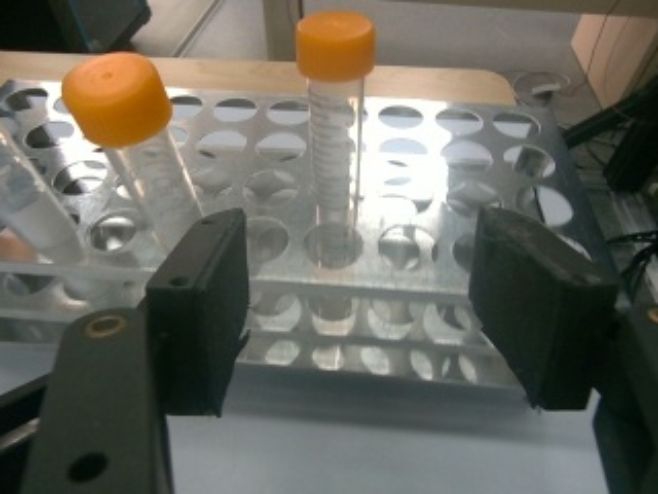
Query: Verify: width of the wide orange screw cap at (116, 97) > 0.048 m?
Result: Nope.
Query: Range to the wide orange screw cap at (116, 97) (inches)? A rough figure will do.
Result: 4
